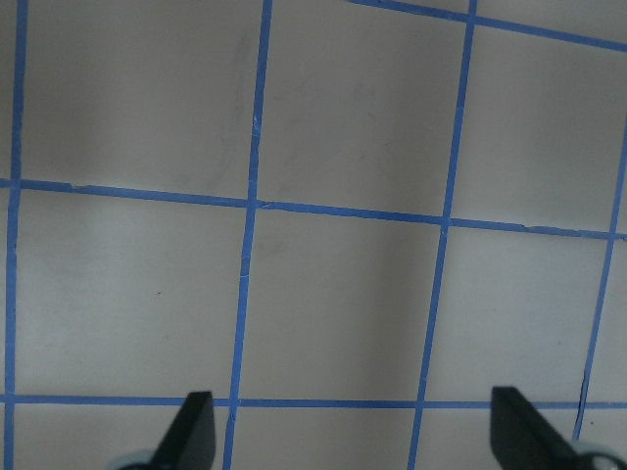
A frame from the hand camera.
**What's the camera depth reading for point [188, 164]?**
roughly 491 millimeters

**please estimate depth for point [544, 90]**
roughly 548 millimeters

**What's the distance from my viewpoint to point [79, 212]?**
roughly 478 millimeters

